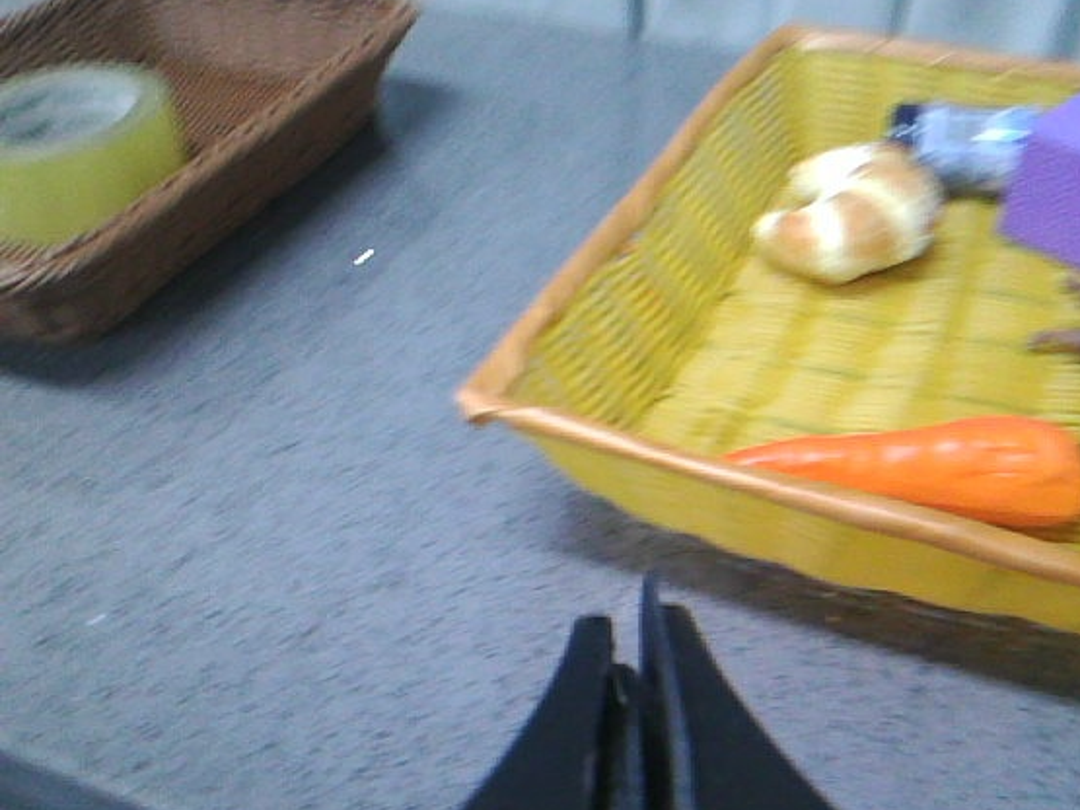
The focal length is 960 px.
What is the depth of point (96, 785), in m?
0.30
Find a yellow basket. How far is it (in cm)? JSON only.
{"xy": [668, 353], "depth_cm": 43.3}
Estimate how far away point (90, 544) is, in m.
0.38
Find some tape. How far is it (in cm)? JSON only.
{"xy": [59, 113], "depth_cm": 54.5}
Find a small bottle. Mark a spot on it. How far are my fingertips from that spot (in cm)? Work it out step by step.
Where the fingertips would meet: pixel (641, 686), depth: about 11.7 cm
Small bottle: pixel (970, 145), depth: about 51.8 cm
Forward = object depth - fingertip depth = 51.8 - 11.7 = 40.1 cm
Right of the fingertips: about 18.7 cm
Down from the fingertips: about -18.1 cm
Total distance = sqrt(forward^2 + right^2 + down^2) = sqrt(40.1^2 + 18.7^2 + (-18.1)^2) = 47.8 cm
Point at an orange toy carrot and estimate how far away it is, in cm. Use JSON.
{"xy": [1005, 470], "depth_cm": 33.5}
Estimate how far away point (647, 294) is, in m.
0.43
